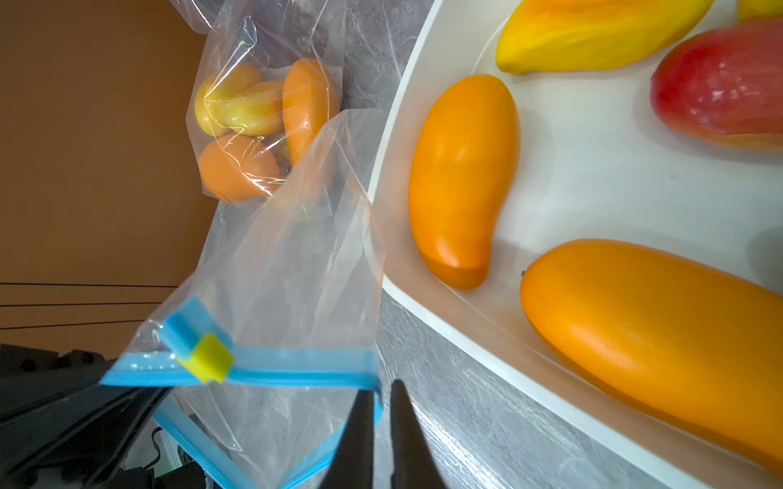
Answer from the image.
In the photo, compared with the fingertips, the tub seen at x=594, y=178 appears higher.
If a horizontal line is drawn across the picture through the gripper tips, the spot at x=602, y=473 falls below it.
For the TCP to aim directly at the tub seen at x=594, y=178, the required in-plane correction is 6 inches to the right and 1 inch up.
